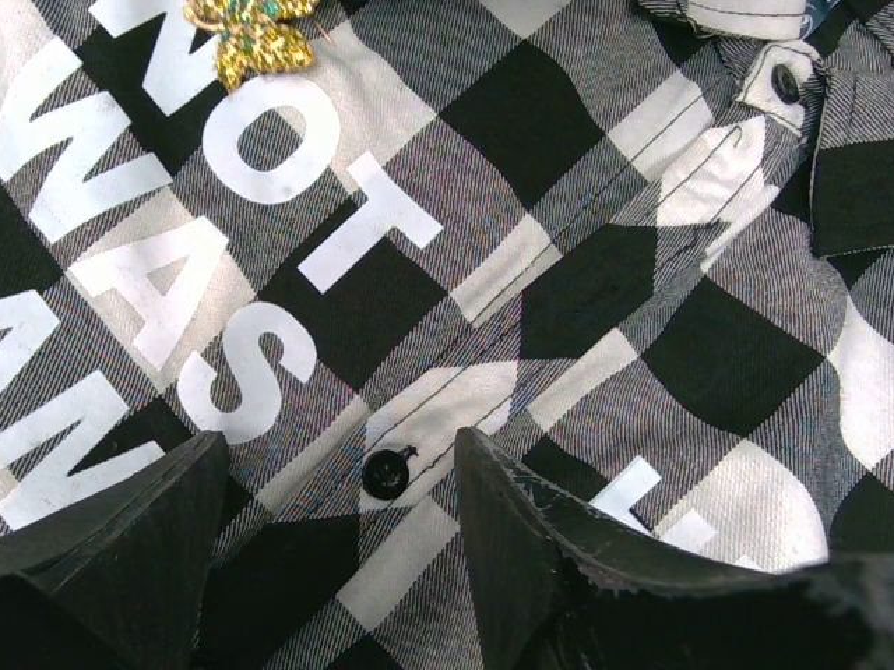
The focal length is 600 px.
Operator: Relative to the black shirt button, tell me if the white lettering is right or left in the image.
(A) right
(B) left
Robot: B
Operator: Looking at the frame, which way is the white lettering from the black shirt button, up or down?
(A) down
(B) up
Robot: B
